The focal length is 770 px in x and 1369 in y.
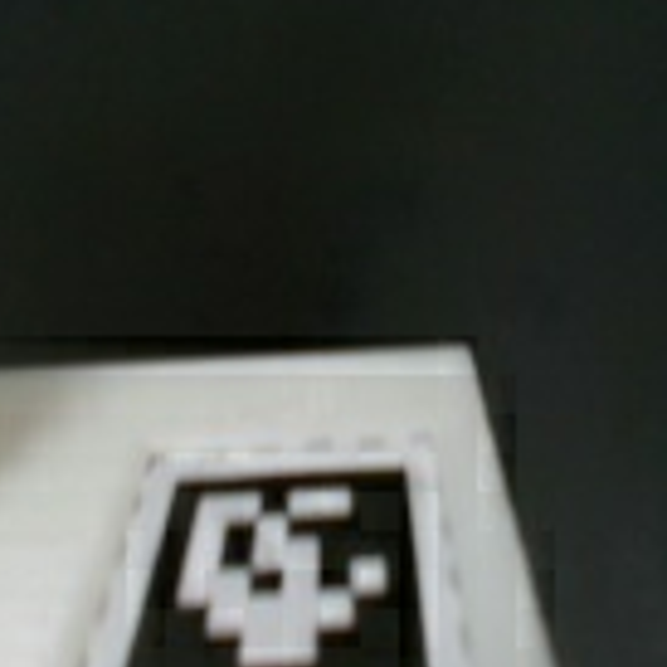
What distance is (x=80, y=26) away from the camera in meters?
0.127

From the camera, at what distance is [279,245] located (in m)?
0.133

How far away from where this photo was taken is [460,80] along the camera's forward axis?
0.127 meters

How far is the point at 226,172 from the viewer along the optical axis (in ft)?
0.429

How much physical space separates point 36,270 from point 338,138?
53 millimetres

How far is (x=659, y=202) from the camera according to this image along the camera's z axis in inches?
5.13

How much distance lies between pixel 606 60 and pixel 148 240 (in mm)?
78

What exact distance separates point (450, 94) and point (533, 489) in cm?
4.4

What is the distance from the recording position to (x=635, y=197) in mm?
130

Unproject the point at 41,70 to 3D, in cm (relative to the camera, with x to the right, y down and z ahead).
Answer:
(-4.7, -2.4, 12.8)

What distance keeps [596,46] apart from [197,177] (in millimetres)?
67

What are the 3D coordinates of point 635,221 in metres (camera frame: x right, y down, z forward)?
(0.052, -0.011, 0.131)

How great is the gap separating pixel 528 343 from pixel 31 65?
0.087 m

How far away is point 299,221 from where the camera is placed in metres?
0.132

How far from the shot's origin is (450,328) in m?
0.134

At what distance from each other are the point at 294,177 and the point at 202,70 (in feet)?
0.058

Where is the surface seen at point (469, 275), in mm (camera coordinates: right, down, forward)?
(24, -6, 133)

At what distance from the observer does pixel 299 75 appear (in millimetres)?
128
